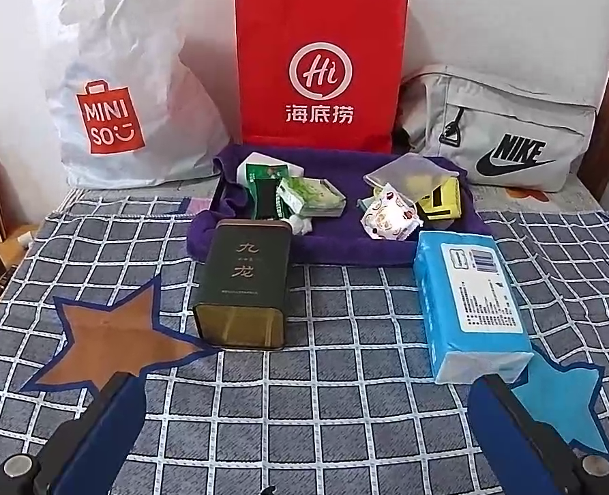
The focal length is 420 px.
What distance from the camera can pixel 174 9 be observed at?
42.9 centimetres

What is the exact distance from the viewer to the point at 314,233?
1.664 ft

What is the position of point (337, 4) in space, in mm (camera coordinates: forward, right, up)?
(477, 42, 315)

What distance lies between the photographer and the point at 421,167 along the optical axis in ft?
1.776

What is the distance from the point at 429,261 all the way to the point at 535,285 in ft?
0.561

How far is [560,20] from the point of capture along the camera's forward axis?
57.9cm

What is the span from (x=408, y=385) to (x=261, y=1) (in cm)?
48.0

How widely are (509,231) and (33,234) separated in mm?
895

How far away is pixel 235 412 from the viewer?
0.331m

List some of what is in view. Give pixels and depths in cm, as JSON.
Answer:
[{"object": "dark tin", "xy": [243, 286], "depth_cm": 36.2}]

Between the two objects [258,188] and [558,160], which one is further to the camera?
[558,160]

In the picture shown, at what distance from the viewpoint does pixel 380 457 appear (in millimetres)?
305

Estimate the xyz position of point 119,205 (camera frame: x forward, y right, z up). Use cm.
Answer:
(54.3, -25.7, 6.0)

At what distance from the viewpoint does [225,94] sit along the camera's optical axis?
66.6 centimetres

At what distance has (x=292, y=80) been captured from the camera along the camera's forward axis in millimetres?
546

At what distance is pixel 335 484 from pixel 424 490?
7.2 cm

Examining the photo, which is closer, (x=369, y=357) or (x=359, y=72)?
(x=369, y=357)
